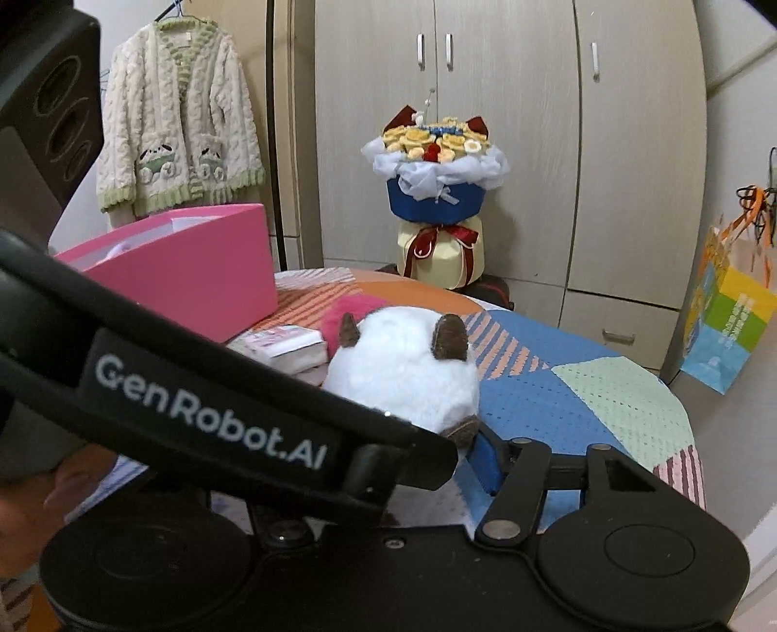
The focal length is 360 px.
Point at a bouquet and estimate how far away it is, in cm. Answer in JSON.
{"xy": [437, 195], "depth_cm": 62.6}
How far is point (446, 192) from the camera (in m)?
0.63
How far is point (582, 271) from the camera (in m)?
0.83
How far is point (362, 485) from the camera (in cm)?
5.6
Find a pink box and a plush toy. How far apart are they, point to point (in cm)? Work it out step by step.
Pink box: pixel (194, 272), depth: about 26.4 cm
Plush toy: pixel (403, 375), depth: about 12.2 cm
Offset across the image: about 18.1 cm
Depth offset = 26.4 - 12.2 = 14.2 cm
Total distance = sqrt(offset across the image^2 + depth offset^2) = sqrt(18.1^2 + 14.2^2) = 23.0 cm
